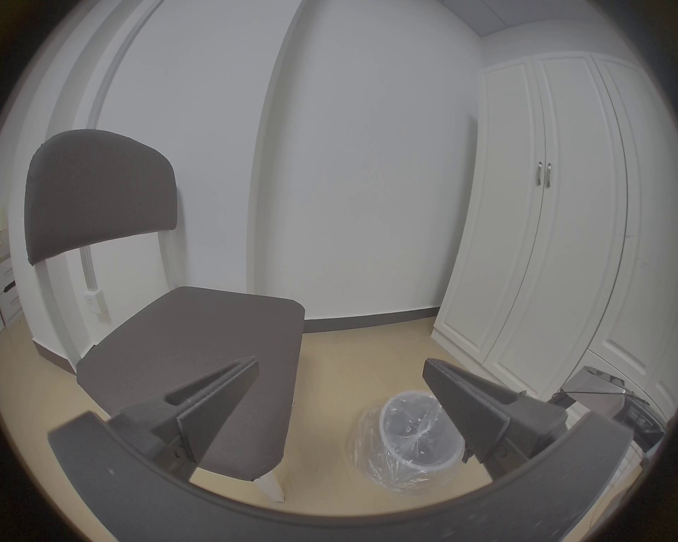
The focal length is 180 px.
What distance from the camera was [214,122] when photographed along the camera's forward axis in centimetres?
33.8

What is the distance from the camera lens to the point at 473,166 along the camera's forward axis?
3.325 feet

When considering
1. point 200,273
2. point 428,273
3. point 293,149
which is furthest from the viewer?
point 428,273

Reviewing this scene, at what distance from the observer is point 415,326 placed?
123.7cm

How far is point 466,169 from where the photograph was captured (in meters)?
1.00

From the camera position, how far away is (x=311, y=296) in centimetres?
93.7

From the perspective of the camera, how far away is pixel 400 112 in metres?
0.73

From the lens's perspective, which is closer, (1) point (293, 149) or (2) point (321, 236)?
(1) point (293, 149)

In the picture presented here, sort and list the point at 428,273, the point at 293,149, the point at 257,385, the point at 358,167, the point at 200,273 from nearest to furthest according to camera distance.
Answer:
the point at 257,385
the point at 200,273
the point at 293,149
the point at 358,167
the point at 428,273

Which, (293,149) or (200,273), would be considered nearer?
(200,273)

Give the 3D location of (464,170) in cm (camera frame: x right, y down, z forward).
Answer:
(85.8, -69.5, 100.2)

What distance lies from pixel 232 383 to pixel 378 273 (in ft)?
3.29

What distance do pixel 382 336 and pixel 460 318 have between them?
476mm

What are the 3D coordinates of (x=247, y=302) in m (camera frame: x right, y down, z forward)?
(-0.219, 0.072, 0.401)

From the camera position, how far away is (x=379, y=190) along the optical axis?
859 millimetres

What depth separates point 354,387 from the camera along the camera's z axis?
0.70m

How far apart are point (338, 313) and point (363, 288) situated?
0.20 meters

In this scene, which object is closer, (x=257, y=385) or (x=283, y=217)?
(x=257, y=385)

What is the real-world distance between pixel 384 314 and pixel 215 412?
3.894 ft

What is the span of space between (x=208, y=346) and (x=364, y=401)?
2.100 feet

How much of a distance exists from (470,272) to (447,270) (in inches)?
15.93

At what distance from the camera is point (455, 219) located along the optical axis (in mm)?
1115

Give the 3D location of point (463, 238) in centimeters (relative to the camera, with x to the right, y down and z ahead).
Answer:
(70.3, -18.8, 90.3)
